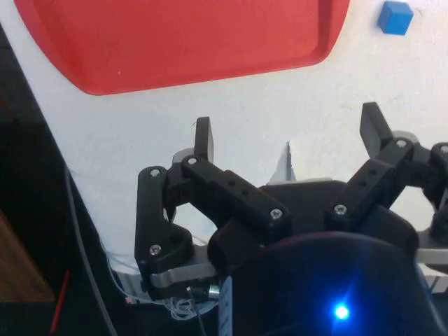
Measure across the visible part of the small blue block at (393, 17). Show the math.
Physical span: about 3.9 cm
Edges: (379, 13), (409, 23)
Span in the image = sqrt((409 - 379)^2 + (23 - 13)^2) = 32 px
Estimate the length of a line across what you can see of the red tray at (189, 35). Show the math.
Physical span: about 37.1 cm
Edges: (40, 47), (332, 47)
Span in the image = 332 - 40 = 292 px
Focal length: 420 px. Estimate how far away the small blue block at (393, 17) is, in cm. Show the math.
Distance = focal length * physical span / span in the image = 420 * 3.9 / 32 = 51.2 cm
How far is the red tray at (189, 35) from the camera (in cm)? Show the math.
Distance = focal length * physical span / span in the image = 420 * 37.1 / 292 = 53.4 cm
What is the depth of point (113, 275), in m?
1.062
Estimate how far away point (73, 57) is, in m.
0.572
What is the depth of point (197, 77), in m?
0.604
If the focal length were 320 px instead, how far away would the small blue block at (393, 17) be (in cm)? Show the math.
Distance = focal length * physical span / span in the image = 320 * 3.9 / 32 = 39.0 cm
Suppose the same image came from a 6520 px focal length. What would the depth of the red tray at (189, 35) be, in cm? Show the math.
Distance = focal length * physical span / span in the image = 6520 * 37.1 / 292 = 828.4 cm
